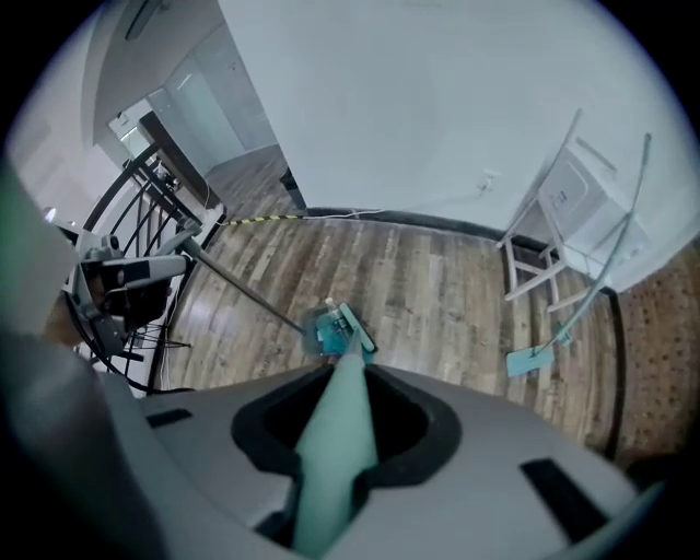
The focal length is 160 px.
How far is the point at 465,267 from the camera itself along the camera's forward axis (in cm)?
80.7

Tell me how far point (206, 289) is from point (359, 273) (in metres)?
1.216

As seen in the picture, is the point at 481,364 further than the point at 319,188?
No

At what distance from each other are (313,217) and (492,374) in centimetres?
142.4

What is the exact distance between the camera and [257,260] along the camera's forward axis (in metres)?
1.077

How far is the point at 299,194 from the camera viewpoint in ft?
3.430

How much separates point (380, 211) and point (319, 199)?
0.395 m

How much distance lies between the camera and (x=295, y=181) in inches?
35.22

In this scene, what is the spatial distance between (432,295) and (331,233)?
71.8 cm

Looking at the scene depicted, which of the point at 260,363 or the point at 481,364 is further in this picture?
the point at 260,363

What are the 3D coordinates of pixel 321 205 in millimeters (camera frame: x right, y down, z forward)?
(-205, -516, 1035)

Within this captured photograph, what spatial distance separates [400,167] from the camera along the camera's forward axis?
26.66 inches

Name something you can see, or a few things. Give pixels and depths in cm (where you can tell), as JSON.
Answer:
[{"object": "wood floor", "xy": [438, 286], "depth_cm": 79.4}, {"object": "green broom handle", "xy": [341, 409]}, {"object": "pale scrap", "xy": [328, 304]}, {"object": "blue dustpan", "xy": [318, 331]}]

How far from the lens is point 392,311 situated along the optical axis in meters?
0.782

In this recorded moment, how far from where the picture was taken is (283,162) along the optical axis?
1779 millimetres

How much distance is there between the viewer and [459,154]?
0.523m

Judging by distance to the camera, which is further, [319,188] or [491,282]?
[319,188]

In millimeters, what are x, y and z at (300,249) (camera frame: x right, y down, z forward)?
(-337, -211, 1043)
